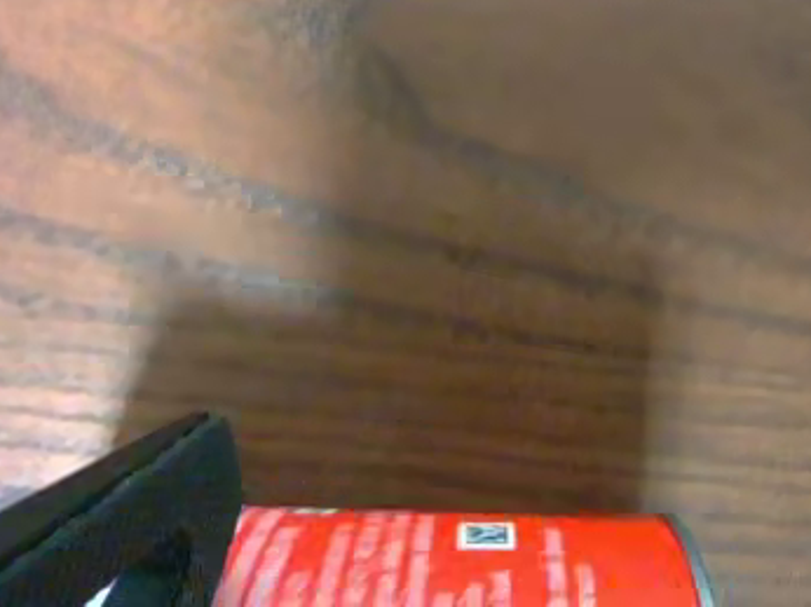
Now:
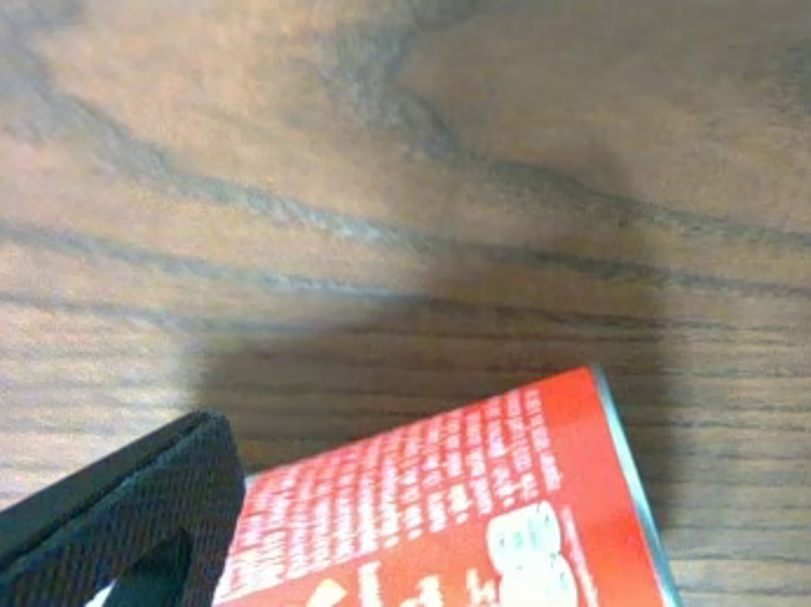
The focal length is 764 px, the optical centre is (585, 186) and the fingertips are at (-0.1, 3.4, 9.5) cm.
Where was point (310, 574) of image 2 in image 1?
out of view
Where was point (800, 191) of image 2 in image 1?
out of view
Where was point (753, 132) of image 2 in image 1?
[778, 138]
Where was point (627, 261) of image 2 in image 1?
[616, 277]
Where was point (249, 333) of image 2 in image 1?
[139, 327]
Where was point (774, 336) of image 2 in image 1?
[782, 380]
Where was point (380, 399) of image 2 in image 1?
[302, 420]
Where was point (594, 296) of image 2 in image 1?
[574, 316]
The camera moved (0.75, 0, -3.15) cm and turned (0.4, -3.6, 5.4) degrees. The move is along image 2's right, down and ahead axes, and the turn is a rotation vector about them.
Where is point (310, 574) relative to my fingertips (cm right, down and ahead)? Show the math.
Same point in image 1: out of view, so can't triangulate
Depth ≈ 11.8 cm
Right of the camera = (x - centre x) * depth / focal length = (310 - 585) * 11.8 / 764 = -4.2 cm
Down from the camera = (y - centre y) * depth / focal length = (574 - 186) * 11.8 / 764 = 6.0 cm
Offset = (right, down, depth) - fingertips = (-4.2, 6.0, 11.8) - (-0.1, 3.4, 9.5) = (-4.1, 2.6, 2.3) cm
Between the fingers? no
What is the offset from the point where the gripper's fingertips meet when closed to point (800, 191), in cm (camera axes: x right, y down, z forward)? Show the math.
Same point in image 1: out of view, so can't triangulate
Depth ≈ 18.4 cm
Right of the camera = (x - centre x) * depth / focal length = (800 - 585) * 18.4 / 764 = 5.2 cm
Down from the camera = (y - centre y) * depth / focal length = (191 - 186) * 18.4 / 764 = 0.1 cm
Offset = (right, down, depth) - fingertips = (5.2, 0.1, 18.4) - (-0.1, 3.4, 9.5) = (5.3, -3.3, 8.9) cm
Between the fingers? no
